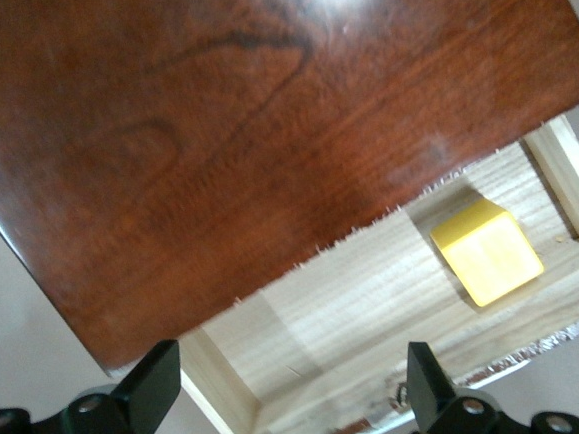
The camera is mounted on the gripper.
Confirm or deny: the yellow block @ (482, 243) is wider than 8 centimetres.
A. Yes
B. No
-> B. No
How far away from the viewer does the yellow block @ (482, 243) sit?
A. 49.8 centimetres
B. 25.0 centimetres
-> B. 25.0 centimetres
